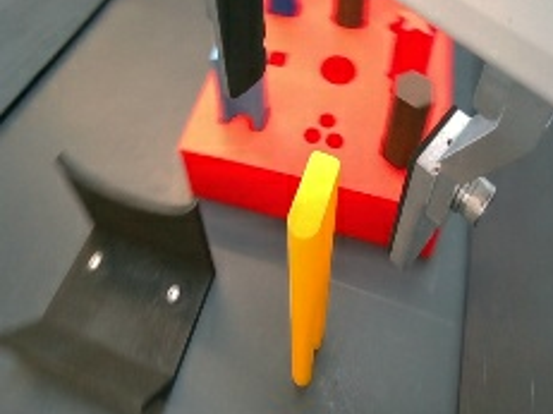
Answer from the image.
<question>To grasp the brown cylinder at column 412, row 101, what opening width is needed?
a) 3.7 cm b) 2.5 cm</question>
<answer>b</answer>
